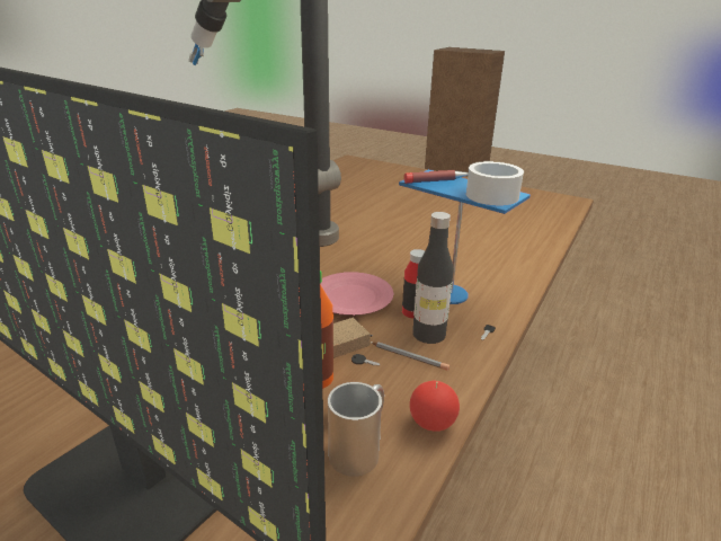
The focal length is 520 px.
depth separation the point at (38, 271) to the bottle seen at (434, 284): 12.7 inches.
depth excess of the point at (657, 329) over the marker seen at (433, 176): 56.1 inches.
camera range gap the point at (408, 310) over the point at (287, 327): 25.9 inches.
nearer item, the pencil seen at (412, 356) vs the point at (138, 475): The point at (138, 475).
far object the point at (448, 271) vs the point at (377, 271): The point at (377, 271).
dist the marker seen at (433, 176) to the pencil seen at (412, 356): 13.3 inches.
